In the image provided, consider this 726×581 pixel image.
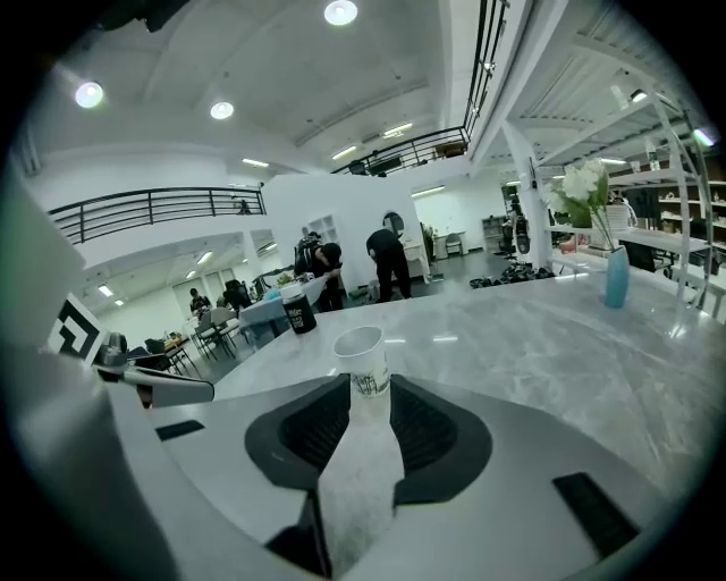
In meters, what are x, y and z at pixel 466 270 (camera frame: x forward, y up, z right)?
(3.241, 0.487, 2.060)

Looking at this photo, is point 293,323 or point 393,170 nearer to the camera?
point 293,323

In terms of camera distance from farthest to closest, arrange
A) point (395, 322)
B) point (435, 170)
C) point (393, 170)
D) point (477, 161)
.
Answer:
point (393, 170), point (435, 170), point (477, 161), point (395, 322)

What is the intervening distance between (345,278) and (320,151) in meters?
6.67

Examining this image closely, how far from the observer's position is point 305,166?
580.9 centimetres

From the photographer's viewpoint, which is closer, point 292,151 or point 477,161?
point 477,161

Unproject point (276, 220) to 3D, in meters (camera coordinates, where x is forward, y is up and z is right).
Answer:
(4.007, 1.940, -2.404)

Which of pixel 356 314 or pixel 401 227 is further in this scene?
pixel 401 227

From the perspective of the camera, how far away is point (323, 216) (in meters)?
3.54

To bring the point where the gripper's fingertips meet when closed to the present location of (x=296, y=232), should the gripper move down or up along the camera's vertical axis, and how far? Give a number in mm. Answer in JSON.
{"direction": "up", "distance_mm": 1573}

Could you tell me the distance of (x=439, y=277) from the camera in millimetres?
3107

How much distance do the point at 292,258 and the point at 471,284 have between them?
3941 mm

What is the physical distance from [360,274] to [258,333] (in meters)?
2.64

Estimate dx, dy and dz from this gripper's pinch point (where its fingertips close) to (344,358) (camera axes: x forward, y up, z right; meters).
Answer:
(0.093, -0.025, -0.021)

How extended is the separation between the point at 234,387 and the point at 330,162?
348.43 inches

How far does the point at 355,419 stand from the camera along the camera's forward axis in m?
0.20

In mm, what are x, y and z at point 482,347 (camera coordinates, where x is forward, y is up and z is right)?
(250, -91, 195)

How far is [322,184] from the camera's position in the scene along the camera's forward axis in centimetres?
343.6

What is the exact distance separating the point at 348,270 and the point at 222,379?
3.44 metres

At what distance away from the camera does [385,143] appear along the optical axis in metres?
5.84

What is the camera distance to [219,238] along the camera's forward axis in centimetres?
329.7

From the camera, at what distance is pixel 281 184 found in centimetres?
371.9

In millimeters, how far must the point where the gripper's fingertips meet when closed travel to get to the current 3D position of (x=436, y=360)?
206

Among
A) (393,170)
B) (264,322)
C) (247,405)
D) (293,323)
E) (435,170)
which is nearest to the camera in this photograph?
(247,405)

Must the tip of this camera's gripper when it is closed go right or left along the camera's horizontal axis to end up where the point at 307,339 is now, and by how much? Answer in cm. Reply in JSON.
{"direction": "left", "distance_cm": 16.6}

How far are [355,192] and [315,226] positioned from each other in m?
1.16

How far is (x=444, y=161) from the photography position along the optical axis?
145.46 inches
